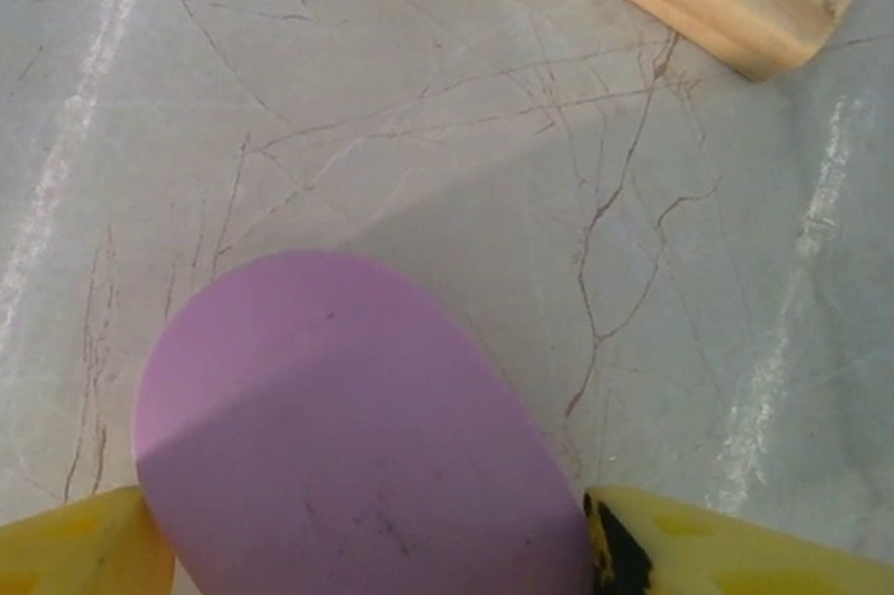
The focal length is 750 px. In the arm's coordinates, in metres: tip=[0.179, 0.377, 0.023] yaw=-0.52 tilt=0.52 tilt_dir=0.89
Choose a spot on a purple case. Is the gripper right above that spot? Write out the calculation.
Purple case: at (364, 481)
Going straight down, the gripper lands at: (375, 527)
Error right in the picture ≈ -0.003 m
Error up in the picture ≈ 0.012 m
Picture right, in the arm's axes = (cos(yaw), sin(yaw)) = (cos(-0.52), sin(-0.52)) = (0.868, -0.497)
Picture up, in the arm's axes = (-sin(yaw), cos(yaw)) = (0.497, 0.868)
Move = error right × picture right + error up × picture up = -0.003 × (0.868, -0.497) + 0.012 × (0.497, 0.868) = (0.003, 0.012) m
New position = tip + move = (0.179, 0.377) + (0.003, 0.012) = (0.182, 0.389) m
Length of the move = √(0.003² + 0.012²) = 0.012 m
Lined up (within 0.02 m)? 0.012 < 0.02, so yes
